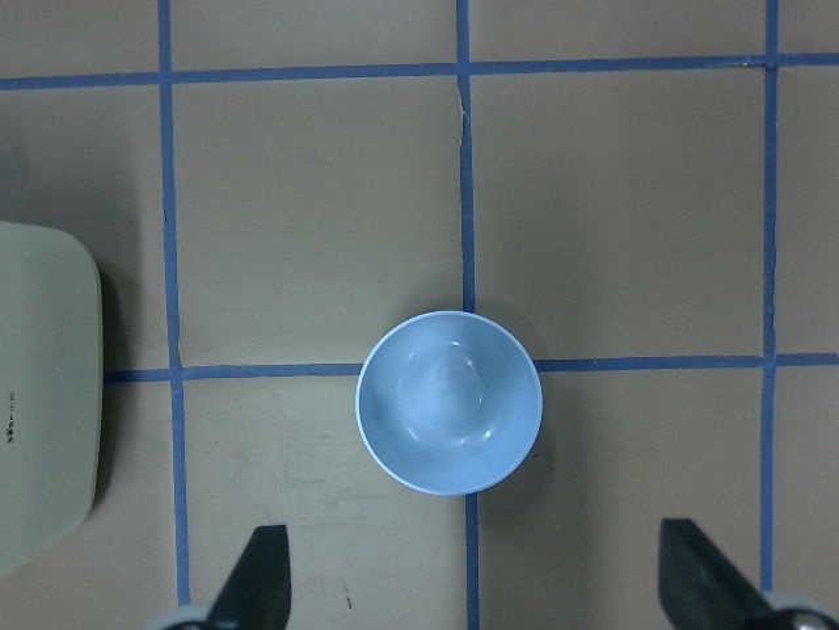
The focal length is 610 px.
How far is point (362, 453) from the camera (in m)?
0.50
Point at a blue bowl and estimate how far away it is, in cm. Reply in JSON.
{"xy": [450, 390], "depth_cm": 49.2}
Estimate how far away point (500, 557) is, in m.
0.50
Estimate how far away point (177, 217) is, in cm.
49.1
